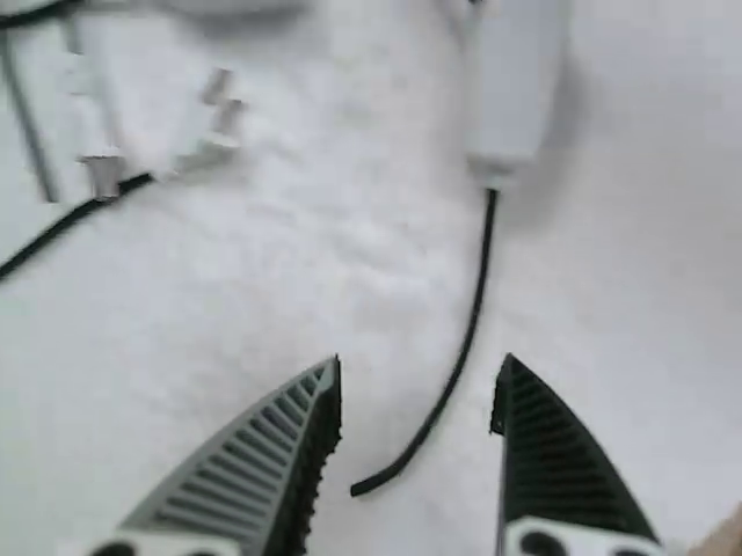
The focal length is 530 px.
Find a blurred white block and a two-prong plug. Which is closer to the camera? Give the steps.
Blurred white block: pixel (516, 81), depth: about 14.5 cm
Two-prong plug: pixel (224, 112), depth: about 16.7 cm
Compare the depths: 14.5 < 16.7
Answer: blurred white block
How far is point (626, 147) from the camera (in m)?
0.142
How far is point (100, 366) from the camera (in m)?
0.220
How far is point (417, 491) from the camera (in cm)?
18.5
